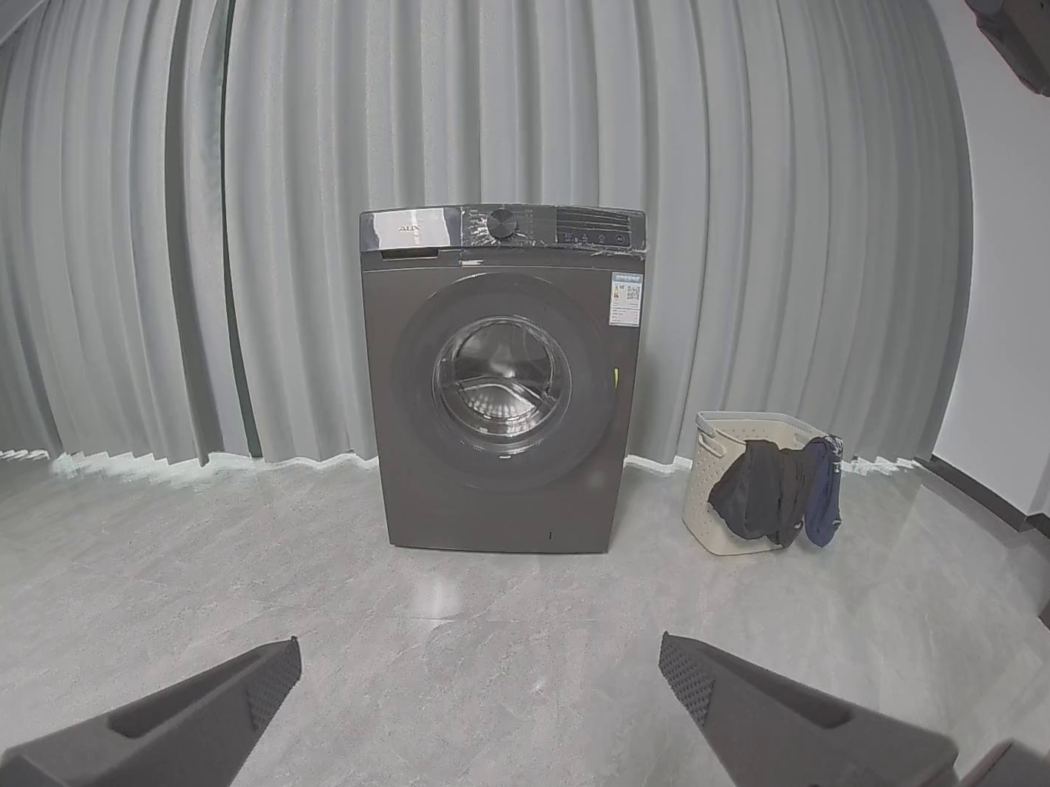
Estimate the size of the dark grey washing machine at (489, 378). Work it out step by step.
True size ≈ 58.2 cm
Endpoints: (370, 377), (634, 380)
Size in pixels = √((634 - 370)² + (380 - 377)²) = 264 px
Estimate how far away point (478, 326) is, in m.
0.789
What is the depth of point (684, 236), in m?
1.135
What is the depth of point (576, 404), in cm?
80.0
